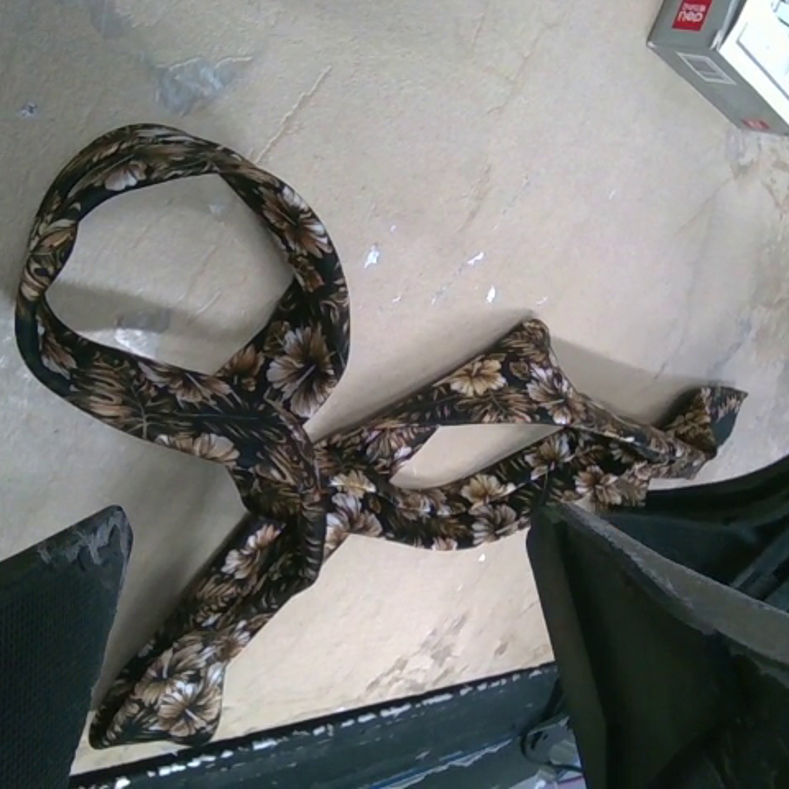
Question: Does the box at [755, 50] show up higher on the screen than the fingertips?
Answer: yes

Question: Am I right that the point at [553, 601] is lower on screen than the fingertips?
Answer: yes

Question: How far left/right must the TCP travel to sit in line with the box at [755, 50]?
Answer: right: 15.9cm

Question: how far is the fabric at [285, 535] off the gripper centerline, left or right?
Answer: left: 2.6cm

